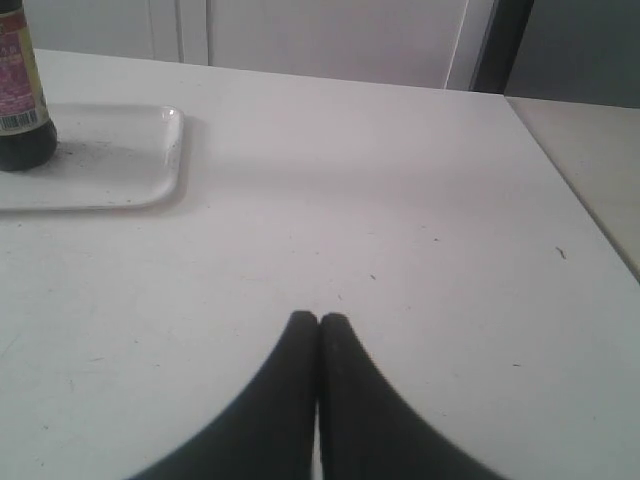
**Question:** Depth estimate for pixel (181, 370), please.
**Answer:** 0.289 metres

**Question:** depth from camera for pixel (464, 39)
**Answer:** 1.042 metres

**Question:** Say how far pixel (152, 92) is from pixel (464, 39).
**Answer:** 0.711 metres

